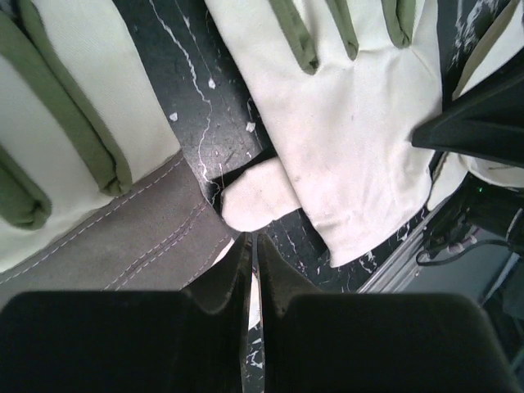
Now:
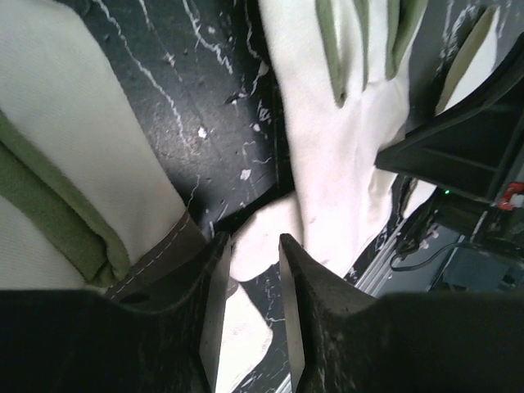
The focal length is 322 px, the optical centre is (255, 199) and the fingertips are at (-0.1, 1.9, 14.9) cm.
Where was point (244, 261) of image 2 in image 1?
[240, 213]
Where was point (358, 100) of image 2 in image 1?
[348, 68]
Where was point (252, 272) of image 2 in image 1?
[251, 225]
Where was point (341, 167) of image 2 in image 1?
[331, 133]
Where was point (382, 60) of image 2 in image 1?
[383, 28]
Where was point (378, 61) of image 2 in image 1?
[374, 29]
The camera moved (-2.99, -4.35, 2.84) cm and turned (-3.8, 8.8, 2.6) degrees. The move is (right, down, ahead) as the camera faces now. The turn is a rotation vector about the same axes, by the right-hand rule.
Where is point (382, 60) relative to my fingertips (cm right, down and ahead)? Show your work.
In image 1: (383, 28)
Lens distortion: small
Corrected for the turn = (383, 28) rotated by (3.8, -8.8, -2.6) degrees = (324, 4)
Parallax in x = 324 - 382 = -58 px
Pixels from centre = 324 - 255 = 69 px
Depth = (focal length × move right - pixels from centre × move ahead) / parallax = (322 × (-2.99) - 69 × 2.84) / (-58) = (-962.78 - 195.96) / (-58) = -1158.74 / (-58) = 20.0 cm
Right of the camera = (x - centre x) × depth / focal length = (382 - 255) × 20.0 / 322 = 7.9 cm
Down from the camera = (y - centre y) × depth / focal length = (60 - 199) × 20.0 / 322 = -8.6 cm
Offset = (right, down, depth) - fingertips = (7.9, -8.6, 20.0) - (-0.1, 1.9, 14.9) = (8.0, -10.5, 5.1) cm
Would the fingertips close on that exact spot? no
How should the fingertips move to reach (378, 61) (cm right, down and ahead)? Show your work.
In image 1: (374, 29)
Lens distortion: small
Corrected for the turn = (374, 29) rotated by (3.8, -8.8, -2.6) degrees = (316, 4)
Parallax in x = 316 - 378 = -62 px
Pixels from centre = 316 - 255 = 61 px
Depth = (focal length × move right - pixels from centre × move ahead) / parallax = (322 × (-2.99) - 61 × 2.84) / (-62) = (-962.78 - 173.24) / (-62) = -1136.02 / (-62) = 18.3 cm
Right of the camera = (x - centre x) × depth / focal length = (378 - 255) × 18.3 / 322 = 7.0 cm
Down from the camera = (y - centre y) × depth / focal length = (61 - 199) × 18.3 / 322 = -7.8 cm
Offset = (right, down, depth) - fingertips = (7.0, -7.8, 18.3) - (-0.1, 1.9, 14.9) = (7.1, -9.7, 3.4) cm
Would the fingertips close on that exact spot? no
